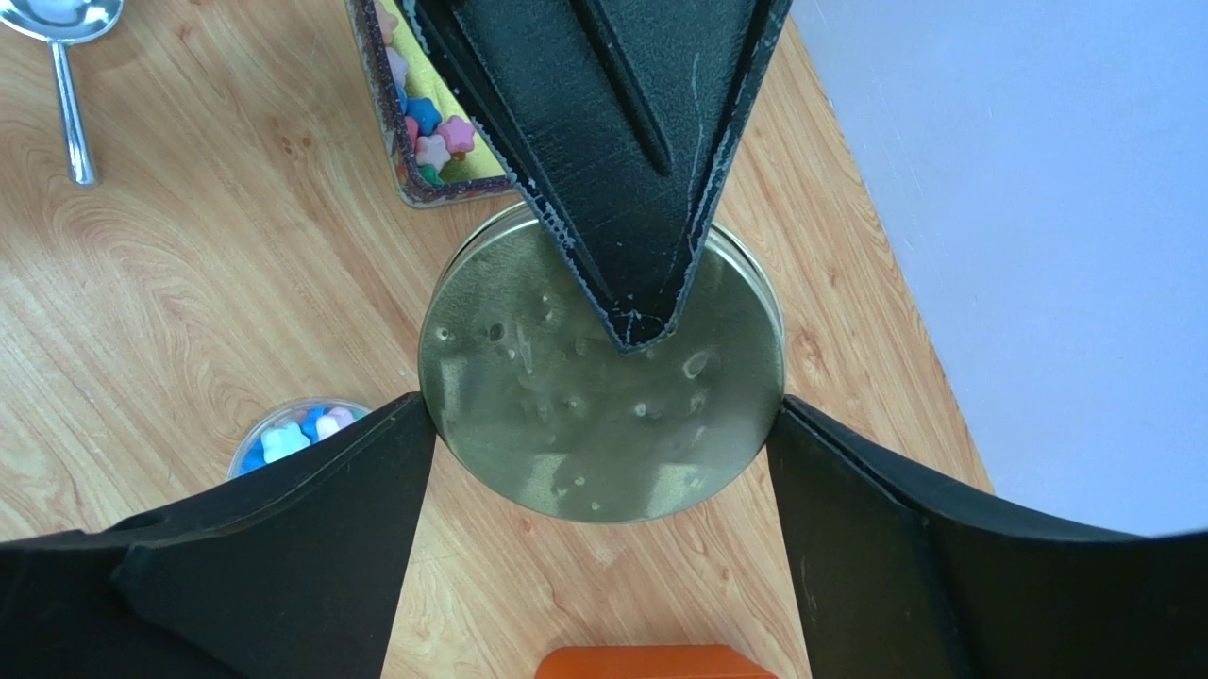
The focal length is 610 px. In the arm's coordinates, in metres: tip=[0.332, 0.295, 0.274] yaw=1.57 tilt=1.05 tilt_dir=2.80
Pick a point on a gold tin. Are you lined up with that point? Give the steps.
Gold tin: pixel (601, 435)
Going straight down, the gripper lands at: (593, 407)
Offset right in the picture ≈ -0.004 m
Offset up in the picture ≈ -0.006 m
Picture right, in the arm's axes = (cos(yaw), sin(yaw)) = (cos(1.57), sin(1.57)) = (0.001, 1.000)
Picture up, in the arm's axes = (-sin(yaw), cos(yaw)) = (-1.000, 0.001)
Move = offset right × picture right + offset up × picture up = -0.004 × (0.001, 1.000) + (-0.006) × (-1.000, 0.001) = (0.006, -0.004) m
Target = tip + move = (0.332, 0.295) + (0.006, -0.004) = (0.338, 0.291) m
Distance to move = √(0.006² + (-0.004)²) = 0.007 m
Lined up (within 0.02 m)? 0.007 < 0.02, so yes
